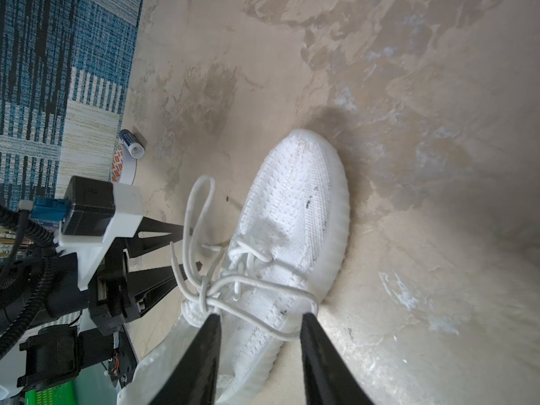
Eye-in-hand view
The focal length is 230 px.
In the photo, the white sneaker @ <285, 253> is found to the right of the gripper.
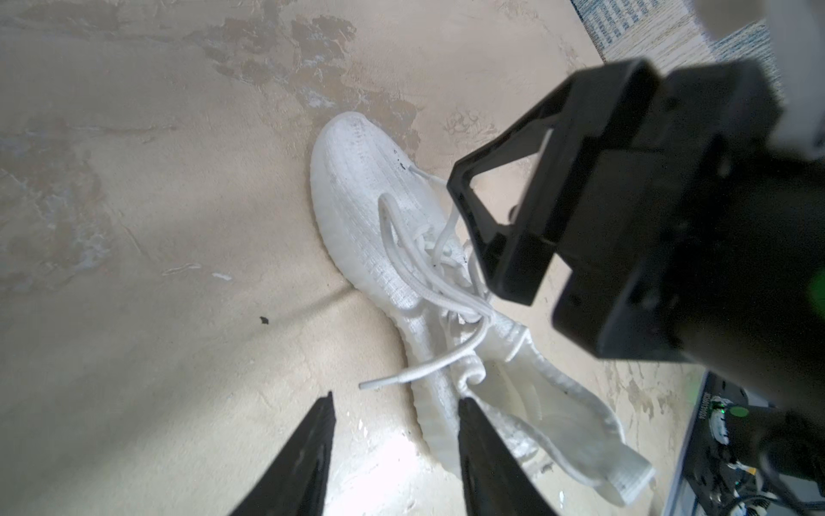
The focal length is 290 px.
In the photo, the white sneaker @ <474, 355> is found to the right of the gripper.
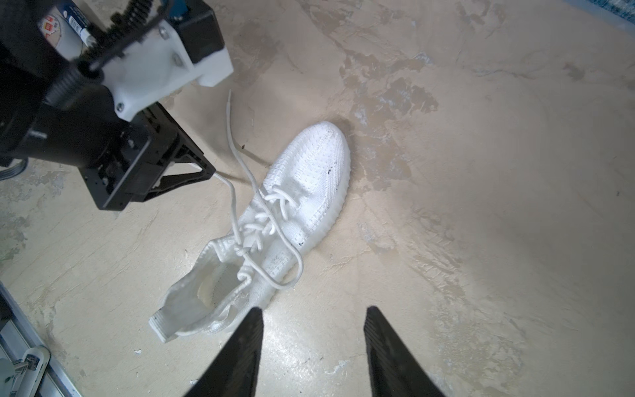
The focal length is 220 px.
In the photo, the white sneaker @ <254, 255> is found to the left of the gripper.
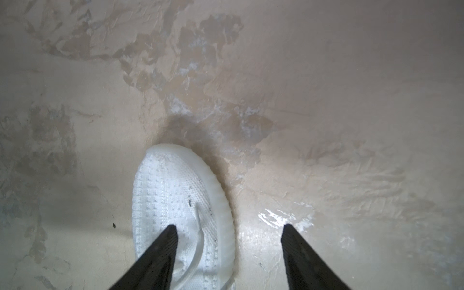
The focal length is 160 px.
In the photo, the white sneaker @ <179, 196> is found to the left of the gripper.
